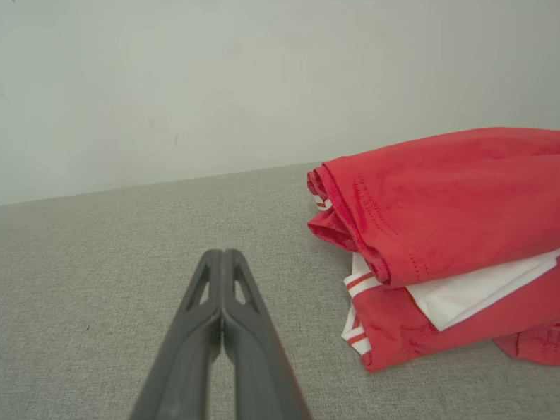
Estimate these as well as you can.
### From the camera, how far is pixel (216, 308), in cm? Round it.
8cm

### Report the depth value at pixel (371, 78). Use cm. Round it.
55cm

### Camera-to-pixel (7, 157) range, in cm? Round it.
55cm

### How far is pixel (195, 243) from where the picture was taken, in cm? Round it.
29cm

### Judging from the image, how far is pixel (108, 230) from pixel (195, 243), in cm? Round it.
10cm

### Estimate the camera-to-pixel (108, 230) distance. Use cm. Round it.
32cm

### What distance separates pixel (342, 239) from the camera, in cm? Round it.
24cm

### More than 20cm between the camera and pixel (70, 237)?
yes

